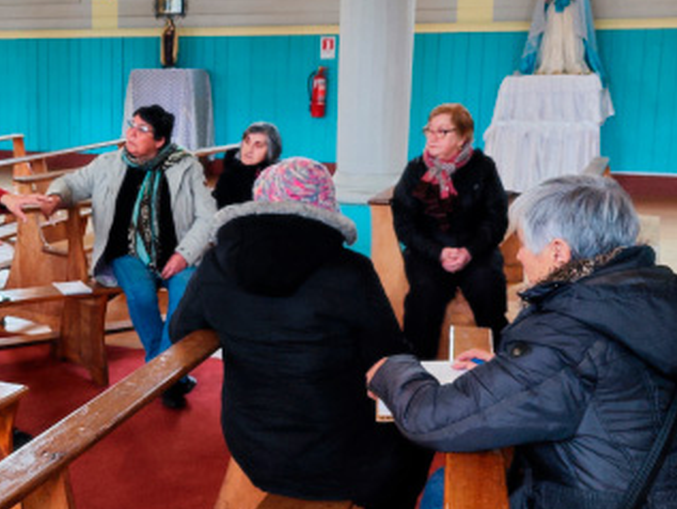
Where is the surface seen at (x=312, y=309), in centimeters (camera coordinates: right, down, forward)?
(-6, 11, 232)

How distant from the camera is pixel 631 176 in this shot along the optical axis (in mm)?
10294

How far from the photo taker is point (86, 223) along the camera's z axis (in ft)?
16.9

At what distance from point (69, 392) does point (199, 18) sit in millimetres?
7202

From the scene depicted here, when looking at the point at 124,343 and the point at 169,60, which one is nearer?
the point at 124,343

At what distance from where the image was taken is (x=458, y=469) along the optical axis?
1915 mm

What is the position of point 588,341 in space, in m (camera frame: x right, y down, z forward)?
(0.38, 0.13, 1.82)

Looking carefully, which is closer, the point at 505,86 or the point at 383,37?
the point at 383,37

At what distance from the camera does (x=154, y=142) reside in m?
4.00

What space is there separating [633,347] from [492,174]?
2429 mm

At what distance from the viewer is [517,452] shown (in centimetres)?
221

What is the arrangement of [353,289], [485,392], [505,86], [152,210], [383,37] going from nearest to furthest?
[485,392], [353,289], [152,210], [383,37], [505,86]

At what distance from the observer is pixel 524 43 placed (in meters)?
10.1

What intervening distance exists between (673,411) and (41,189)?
4561 mm

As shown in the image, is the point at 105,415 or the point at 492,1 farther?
the point at 492,1

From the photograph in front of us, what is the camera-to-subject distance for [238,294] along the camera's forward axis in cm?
236

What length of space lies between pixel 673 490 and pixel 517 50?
8579 mm

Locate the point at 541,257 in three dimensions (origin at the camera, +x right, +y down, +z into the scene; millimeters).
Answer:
(337, 5, 1973)

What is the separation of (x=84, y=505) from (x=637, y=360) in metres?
1.94

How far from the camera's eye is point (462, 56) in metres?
10.3

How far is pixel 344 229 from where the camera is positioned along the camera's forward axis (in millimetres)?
2542

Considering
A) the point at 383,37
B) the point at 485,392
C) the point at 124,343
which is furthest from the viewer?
the point at 383,37

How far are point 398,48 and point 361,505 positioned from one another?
4293mm
